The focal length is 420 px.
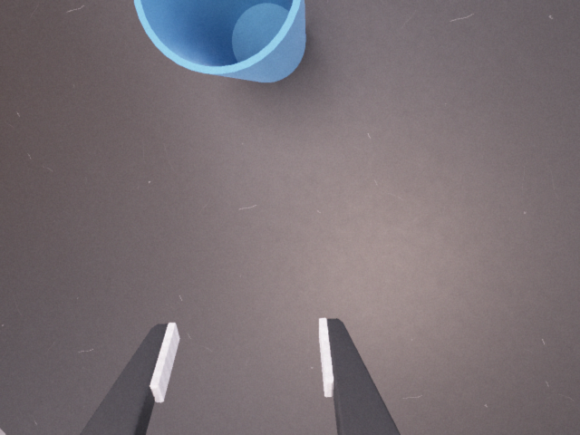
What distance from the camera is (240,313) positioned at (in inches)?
12.39

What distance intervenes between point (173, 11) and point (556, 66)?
8.94 inches

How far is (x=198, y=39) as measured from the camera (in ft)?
0.750

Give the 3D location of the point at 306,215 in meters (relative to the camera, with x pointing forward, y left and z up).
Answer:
(0.294, -0.012, 0.002)

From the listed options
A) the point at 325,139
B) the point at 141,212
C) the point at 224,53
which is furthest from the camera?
the point at 141,212

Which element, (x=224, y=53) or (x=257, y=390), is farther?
(x=257, y=390)

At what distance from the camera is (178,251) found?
12.34 inches

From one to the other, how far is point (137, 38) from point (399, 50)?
0.179 m

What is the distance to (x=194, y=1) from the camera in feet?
0.732

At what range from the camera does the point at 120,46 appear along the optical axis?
0.293m

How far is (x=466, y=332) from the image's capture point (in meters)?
0.292

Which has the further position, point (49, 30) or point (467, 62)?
point (49, 30)

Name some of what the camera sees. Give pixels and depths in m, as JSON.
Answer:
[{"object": "cup", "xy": [228, 35], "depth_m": 0.271}]

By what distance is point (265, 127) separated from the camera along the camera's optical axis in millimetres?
288

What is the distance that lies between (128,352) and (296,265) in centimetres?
15.8

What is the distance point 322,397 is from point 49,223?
0.824ft

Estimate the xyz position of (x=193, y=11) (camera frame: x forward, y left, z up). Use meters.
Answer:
(0.225, 0.052, 0.112)

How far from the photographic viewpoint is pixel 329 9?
0.268 meters
